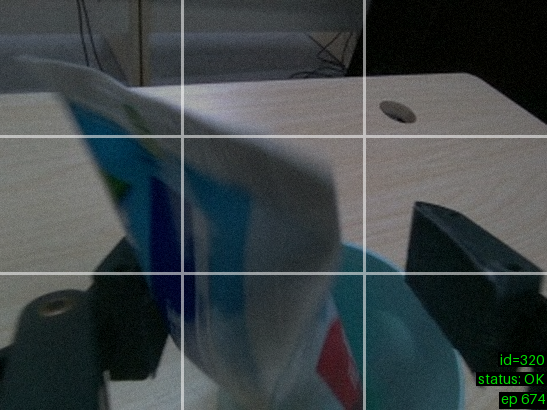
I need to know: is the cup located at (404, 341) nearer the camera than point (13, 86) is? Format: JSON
{"answer": true}
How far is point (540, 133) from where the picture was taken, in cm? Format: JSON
{"answer_cm": 53.2}
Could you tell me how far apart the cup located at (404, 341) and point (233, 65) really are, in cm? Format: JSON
{"answer_cm": 170.3}
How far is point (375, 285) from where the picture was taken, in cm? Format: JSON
{"answer_cm": 16.7}
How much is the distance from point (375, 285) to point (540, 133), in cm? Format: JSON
{"answer_cm": 51.3}
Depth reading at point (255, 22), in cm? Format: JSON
{"answer_cm": 148.0}
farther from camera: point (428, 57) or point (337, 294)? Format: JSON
{"answer": "point (428, 57)"}
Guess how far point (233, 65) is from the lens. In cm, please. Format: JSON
{"answer_cm": 169.7}
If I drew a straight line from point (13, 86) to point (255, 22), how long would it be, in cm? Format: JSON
{"answer_cm": 91.4}
